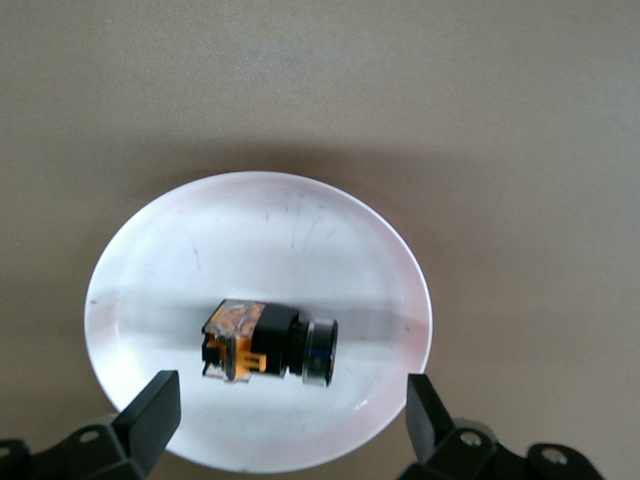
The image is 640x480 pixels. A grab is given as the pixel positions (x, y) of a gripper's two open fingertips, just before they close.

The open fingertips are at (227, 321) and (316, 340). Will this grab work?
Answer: No

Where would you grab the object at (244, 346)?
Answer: [[251, 387], [289, 270]]

